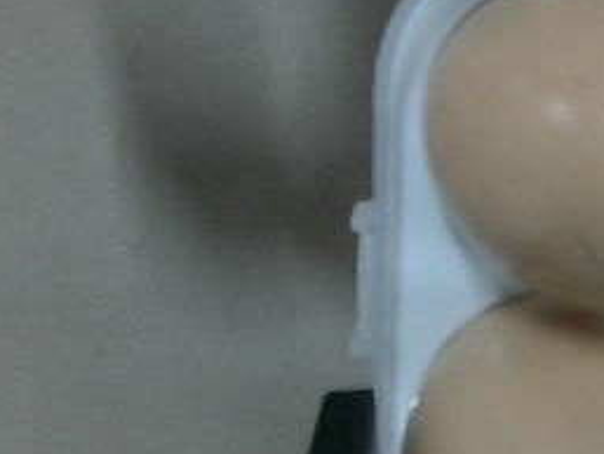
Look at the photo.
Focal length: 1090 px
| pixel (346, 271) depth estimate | 19.1 centimeters |
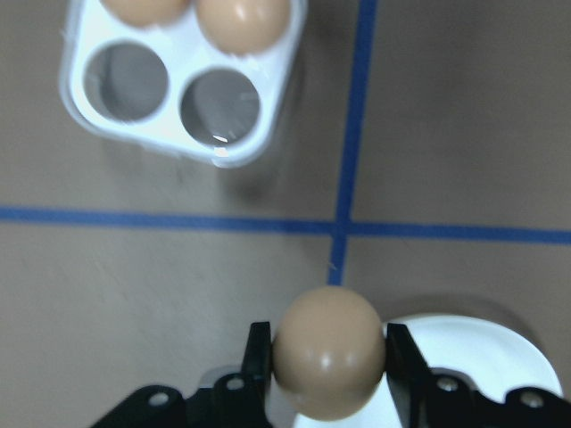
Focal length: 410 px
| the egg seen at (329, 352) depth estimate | 12.9 centimeters |
